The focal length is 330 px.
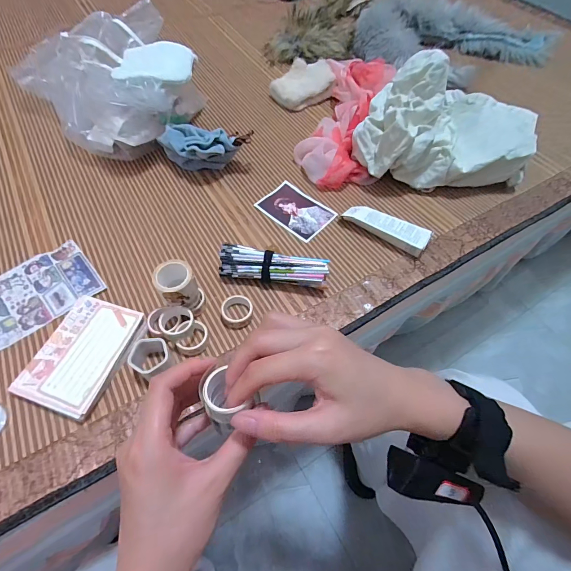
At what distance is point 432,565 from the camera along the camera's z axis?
0.349 meters

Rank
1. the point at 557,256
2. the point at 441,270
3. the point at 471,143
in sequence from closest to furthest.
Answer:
1. the point at 441,270
2. the point at 471,143
3. the point at 557,256

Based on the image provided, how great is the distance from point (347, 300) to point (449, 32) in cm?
83.6

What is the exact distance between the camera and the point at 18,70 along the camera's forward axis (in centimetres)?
55.1

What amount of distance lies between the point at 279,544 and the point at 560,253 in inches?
51.49

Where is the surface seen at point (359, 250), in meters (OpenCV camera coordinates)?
(0.104, -0.050, 0.462)

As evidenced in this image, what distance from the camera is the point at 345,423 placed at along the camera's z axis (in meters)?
0.208

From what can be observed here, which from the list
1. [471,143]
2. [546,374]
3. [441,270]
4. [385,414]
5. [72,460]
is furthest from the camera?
[546,374]

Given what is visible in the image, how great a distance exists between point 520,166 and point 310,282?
0.395m

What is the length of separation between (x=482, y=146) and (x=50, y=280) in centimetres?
64.4

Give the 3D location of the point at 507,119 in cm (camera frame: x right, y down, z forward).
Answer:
(37.6, -28.1, 55.6)

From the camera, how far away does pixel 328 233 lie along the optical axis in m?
0.479

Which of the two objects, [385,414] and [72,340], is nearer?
[385,414]

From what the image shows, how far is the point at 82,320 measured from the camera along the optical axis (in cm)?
37.3

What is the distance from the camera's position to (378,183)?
543 millimetres

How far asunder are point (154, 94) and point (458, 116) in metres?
0.488

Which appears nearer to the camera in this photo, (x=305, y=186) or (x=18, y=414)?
(x=18, y=414)

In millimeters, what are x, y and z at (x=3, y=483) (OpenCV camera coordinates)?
(-251, 176, 292)

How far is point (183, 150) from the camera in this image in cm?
49.0

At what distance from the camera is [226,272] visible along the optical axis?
1.349 feet

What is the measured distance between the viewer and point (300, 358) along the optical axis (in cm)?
21.5

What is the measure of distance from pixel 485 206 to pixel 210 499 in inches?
21.62

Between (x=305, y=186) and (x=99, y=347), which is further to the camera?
(x=305, y=186)
